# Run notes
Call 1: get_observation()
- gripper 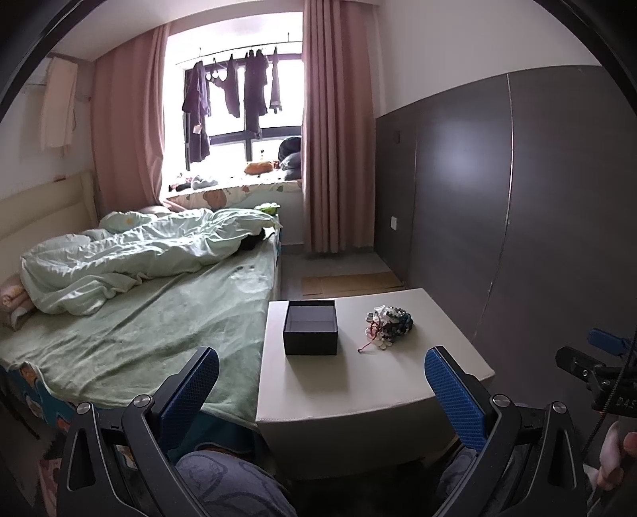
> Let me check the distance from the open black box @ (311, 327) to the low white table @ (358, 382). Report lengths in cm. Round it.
14 centimeters
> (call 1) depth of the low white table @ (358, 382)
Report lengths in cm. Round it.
39 centimeters
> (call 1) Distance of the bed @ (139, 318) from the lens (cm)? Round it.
55 centimeters
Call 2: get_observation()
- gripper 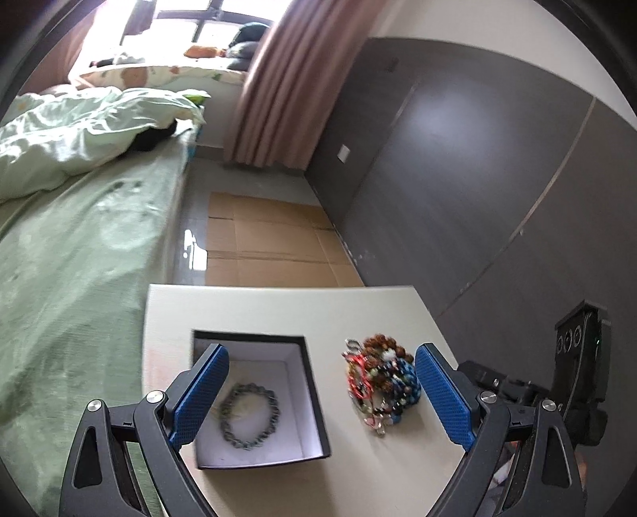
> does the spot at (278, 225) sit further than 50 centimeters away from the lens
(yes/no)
yes
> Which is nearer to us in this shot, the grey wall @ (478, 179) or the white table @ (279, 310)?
the white table
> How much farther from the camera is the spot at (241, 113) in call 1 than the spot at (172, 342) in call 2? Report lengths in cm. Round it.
179 centimeters
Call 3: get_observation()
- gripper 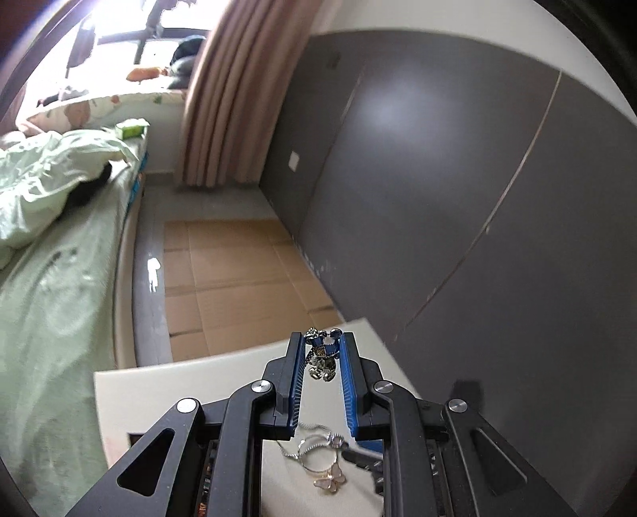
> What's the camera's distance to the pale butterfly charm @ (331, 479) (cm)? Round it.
21 centimeters
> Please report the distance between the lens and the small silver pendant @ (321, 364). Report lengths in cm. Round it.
12 centimeters
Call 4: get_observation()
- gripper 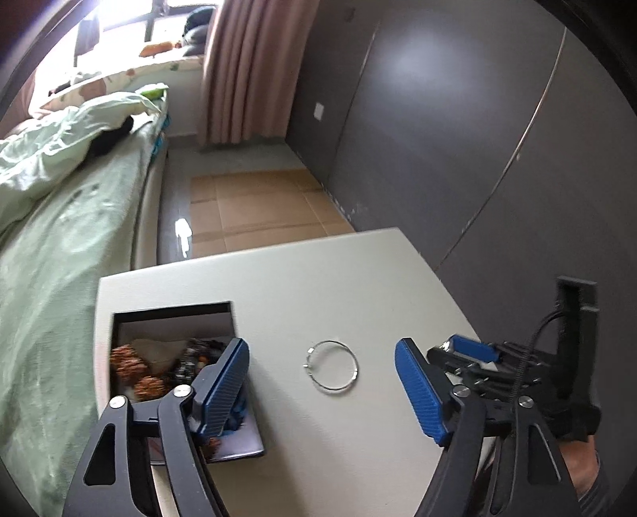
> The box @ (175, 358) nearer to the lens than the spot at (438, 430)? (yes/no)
no
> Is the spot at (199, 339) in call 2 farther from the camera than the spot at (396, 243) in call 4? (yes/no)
no
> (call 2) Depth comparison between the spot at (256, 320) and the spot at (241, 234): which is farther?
the spot at (241, 234)
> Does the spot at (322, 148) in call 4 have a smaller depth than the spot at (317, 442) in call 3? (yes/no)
no
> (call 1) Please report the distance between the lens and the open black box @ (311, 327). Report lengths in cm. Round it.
45 centimeters
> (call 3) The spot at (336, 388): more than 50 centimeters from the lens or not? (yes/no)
no
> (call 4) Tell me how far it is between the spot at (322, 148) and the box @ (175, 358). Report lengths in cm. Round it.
124 centimeters
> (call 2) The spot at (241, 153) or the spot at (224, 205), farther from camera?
the spot at (241, 153)
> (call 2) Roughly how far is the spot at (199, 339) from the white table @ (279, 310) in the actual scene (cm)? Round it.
13 centimeters
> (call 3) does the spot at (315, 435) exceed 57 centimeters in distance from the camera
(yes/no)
no
